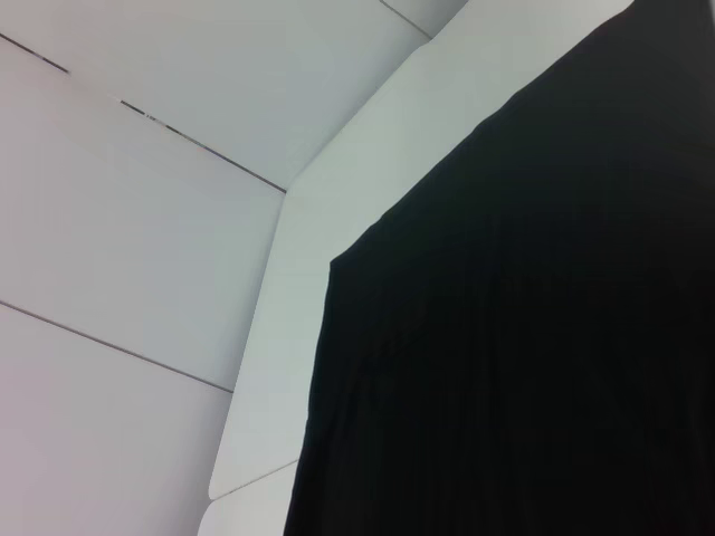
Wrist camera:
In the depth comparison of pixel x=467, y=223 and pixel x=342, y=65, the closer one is pixel x=467, y=223.
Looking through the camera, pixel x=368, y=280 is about 0.790 m away.
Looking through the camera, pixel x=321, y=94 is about 1.124 m away.
